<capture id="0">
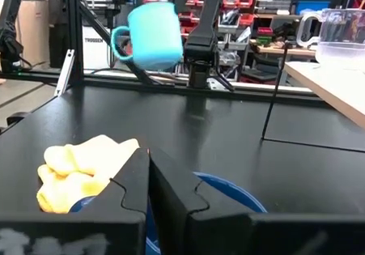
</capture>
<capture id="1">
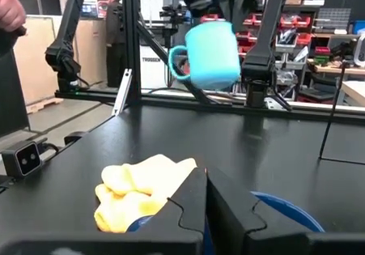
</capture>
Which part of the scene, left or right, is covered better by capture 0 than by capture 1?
right
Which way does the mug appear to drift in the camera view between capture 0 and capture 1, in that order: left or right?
right
